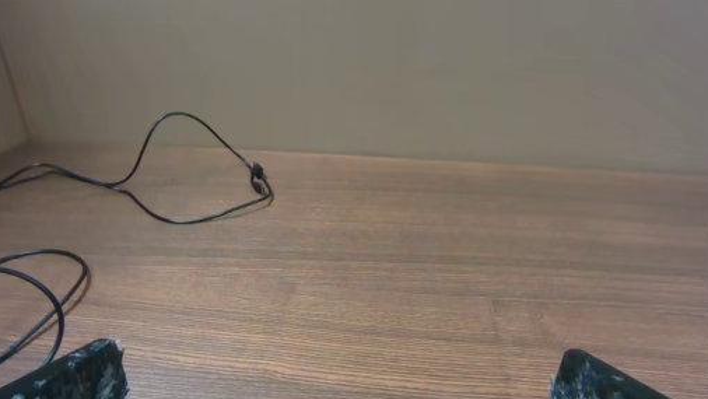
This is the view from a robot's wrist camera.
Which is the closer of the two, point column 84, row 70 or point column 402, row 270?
point column 402, row 270

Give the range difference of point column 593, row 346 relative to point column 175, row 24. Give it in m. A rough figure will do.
-0.25

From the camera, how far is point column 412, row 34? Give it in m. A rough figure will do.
0.56

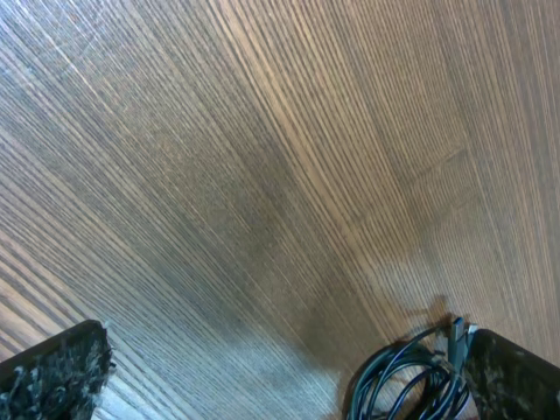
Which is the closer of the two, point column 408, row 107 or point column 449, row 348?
point column 408, row 107

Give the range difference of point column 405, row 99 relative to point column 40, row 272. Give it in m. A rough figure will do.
0.03

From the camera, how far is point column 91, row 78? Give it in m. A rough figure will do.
0.15

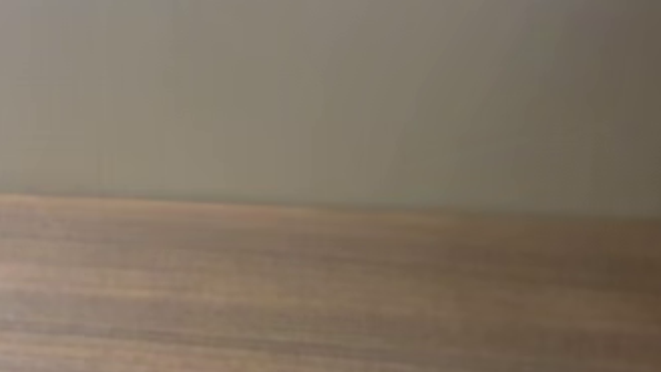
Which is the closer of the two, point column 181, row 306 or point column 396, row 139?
point column 181, row 306

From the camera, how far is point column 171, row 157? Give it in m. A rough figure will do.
0.62

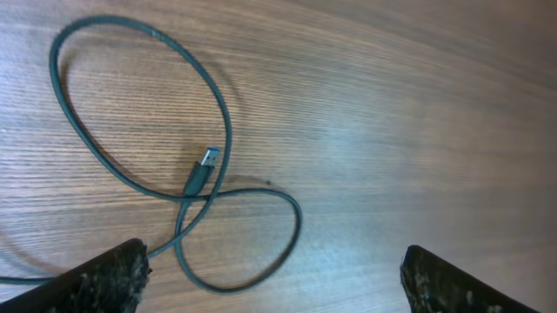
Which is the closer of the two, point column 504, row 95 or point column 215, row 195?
point column 215, row 195

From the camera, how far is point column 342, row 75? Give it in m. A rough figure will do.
0.24

